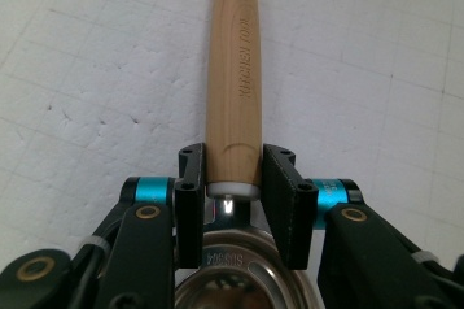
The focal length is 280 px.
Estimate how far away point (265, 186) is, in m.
0.091
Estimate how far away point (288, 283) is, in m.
0.086
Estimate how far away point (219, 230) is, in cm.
8.8
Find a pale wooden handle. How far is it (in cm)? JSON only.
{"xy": [232, 133], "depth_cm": 9.0}
